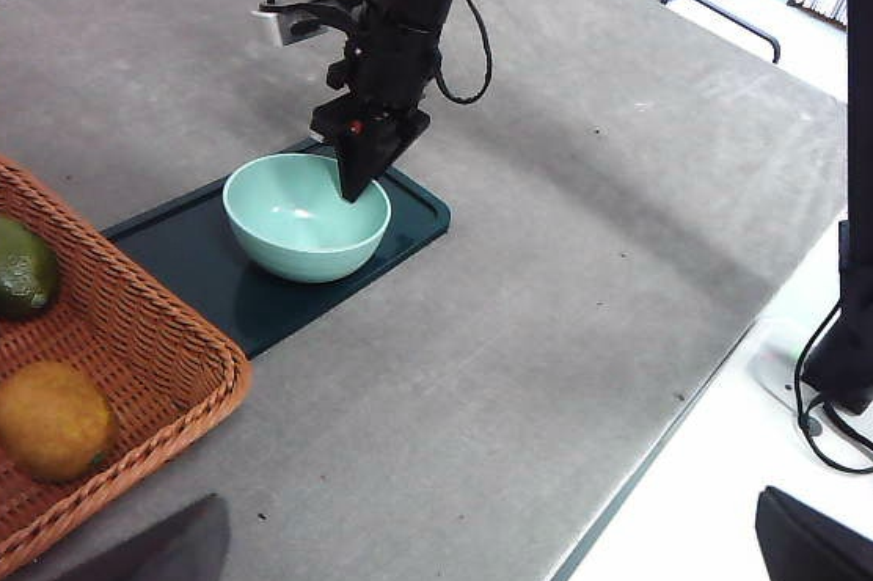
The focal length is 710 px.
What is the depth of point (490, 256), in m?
0.629
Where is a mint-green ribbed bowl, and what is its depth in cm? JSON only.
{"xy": [295, 228], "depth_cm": 59.0}
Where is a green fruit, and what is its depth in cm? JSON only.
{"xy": [13, 264], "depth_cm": 44.9}
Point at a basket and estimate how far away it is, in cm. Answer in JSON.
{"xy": [138, 338], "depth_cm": 46.0}
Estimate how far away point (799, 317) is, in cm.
65.8
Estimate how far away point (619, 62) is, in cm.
91.3
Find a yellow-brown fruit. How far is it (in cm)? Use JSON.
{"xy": [47, 420], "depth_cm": 39.0}
